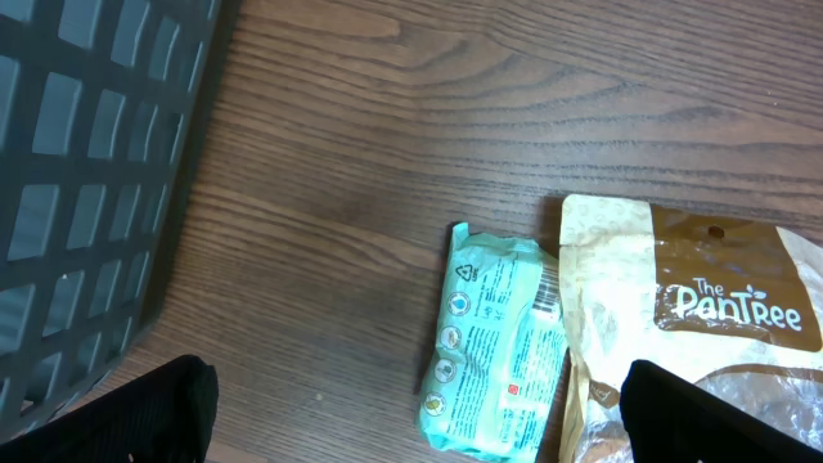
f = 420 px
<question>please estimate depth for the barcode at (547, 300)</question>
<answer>It's about 22.7cm away.</answer>
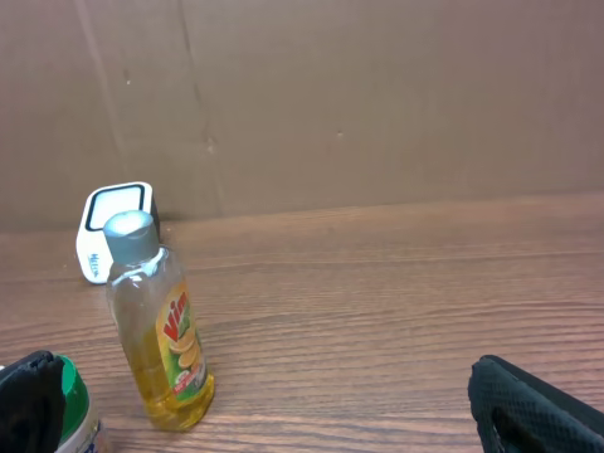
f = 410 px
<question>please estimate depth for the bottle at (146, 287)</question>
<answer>It's about 25.8cm away.</answer>
